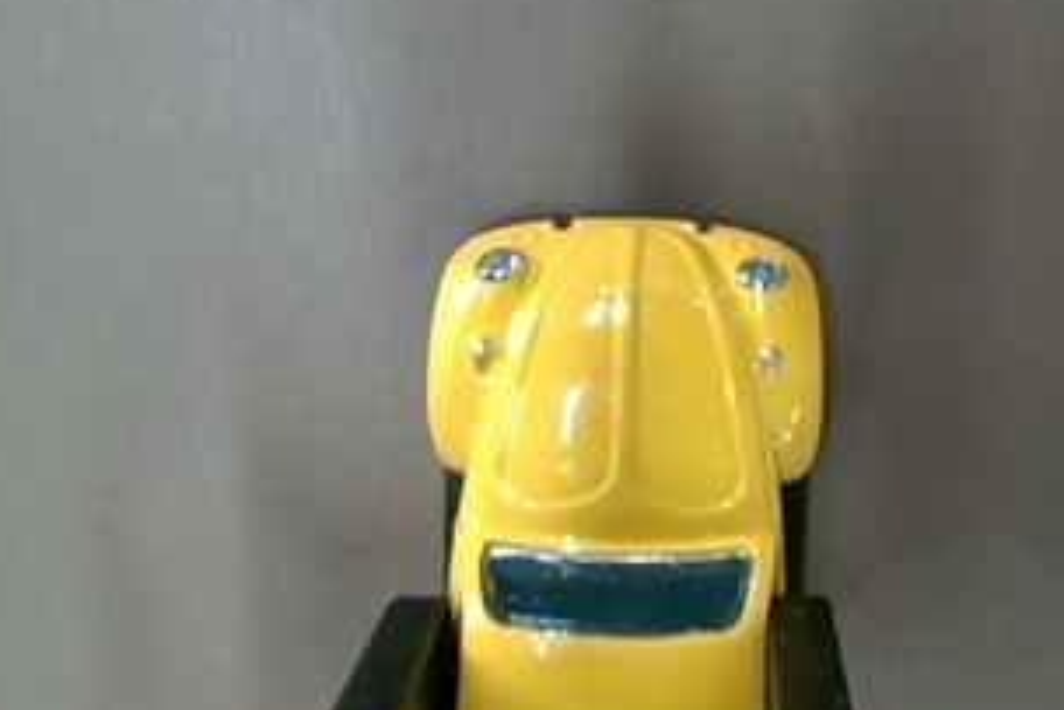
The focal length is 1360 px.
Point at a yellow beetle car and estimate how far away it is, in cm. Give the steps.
Location: (628, 403)
Endpoints: (449, 599), (771, 599)
Apparent size = 771 - 449 = 322 px
Physical size ≈ 3.6 cm
Distance = focal length × physical size / apparent size = 1360 × 3.6 / 322 = 15.2 cm
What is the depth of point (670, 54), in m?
0.168
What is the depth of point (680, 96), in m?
0.169
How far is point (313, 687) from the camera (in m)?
0.173
